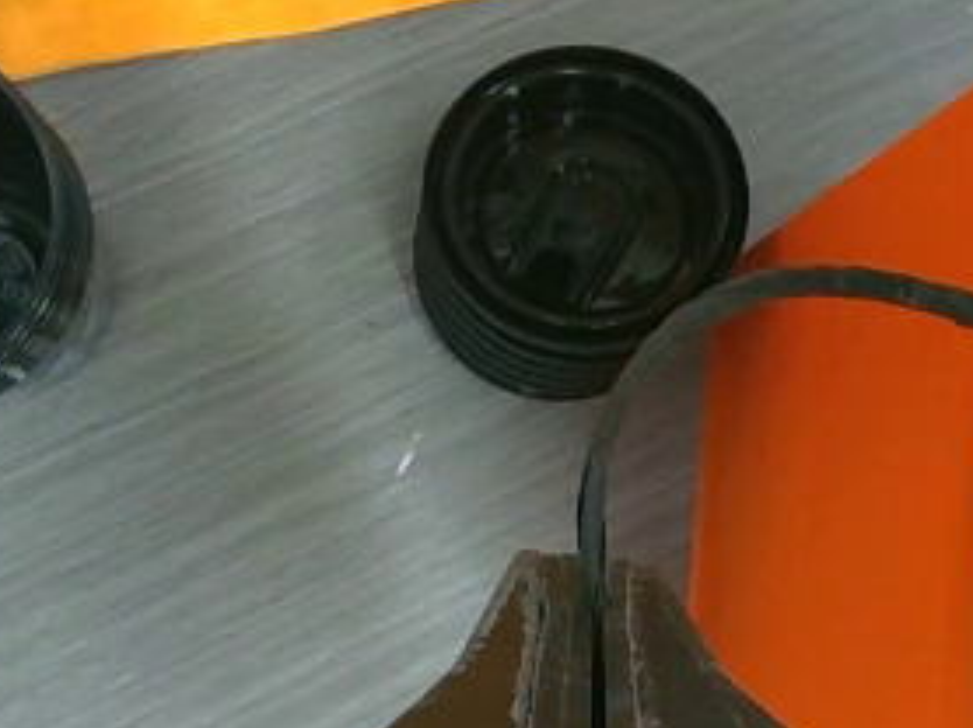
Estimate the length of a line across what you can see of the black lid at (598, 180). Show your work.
Real span ≈ 10.3 cm
Endpoints: (438, 331), (696, 89)
Apparent span = sqrt((696 - 438)^2 + (331 - 89)^2) = 354 px
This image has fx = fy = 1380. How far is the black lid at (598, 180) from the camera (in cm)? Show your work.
Depth = focal length * real span / apparent span = 1380 * 10.3 / 354 = 40.2 cm
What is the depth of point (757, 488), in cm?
37.1
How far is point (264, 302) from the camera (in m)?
0.44
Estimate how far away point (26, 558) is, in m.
0.42
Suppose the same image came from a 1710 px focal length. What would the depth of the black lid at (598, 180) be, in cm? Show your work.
Depth = focal length * real span / apparent span = 1710 * 10.3 / 354 = 49.8 cm
